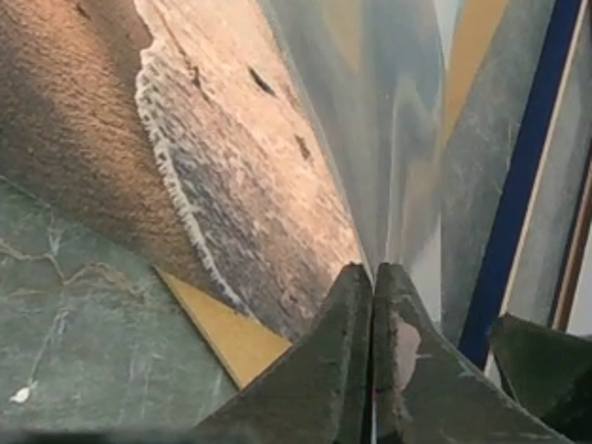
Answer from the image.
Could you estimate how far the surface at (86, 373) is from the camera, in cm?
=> 20.3 cm
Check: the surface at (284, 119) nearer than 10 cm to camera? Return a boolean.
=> False
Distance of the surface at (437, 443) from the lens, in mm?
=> 74 mm
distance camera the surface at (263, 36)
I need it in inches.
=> 9.3 in
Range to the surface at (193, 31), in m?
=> 0.207 m
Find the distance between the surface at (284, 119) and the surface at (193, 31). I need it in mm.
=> 55 mm
